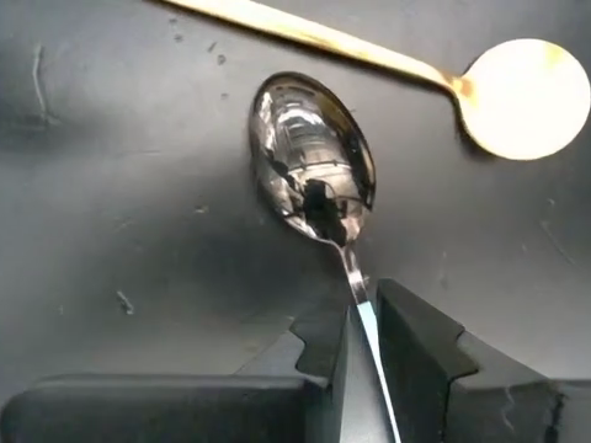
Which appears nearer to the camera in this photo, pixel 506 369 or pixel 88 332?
pixel 506 369

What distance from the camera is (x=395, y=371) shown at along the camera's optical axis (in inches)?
3.27

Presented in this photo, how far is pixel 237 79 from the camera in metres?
0.122

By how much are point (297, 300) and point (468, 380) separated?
3.15 inches

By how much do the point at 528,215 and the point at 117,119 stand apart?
142mm

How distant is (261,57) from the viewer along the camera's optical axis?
12.3 centimetres

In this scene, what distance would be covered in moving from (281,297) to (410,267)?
0.150 ft

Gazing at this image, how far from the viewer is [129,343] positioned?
0.125 metres

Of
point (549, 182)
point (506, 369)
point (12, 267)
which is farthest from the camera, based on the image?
point (549, 182)

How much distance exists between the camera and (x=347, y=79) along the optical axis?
0.127m

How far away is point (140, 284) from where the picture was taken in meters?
0.124

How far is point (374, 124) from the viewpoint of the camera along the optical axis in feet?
0.424

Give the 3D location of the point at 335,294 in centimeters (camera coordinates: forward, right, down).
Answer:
(9.2, 0.9, 1.7)

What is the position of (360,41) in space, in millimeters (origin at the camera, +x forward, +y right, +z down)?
(124, 20, -56)

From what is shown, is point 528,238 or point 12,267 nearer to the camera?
point 12,267

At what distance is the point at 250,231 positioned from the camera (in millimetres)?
127
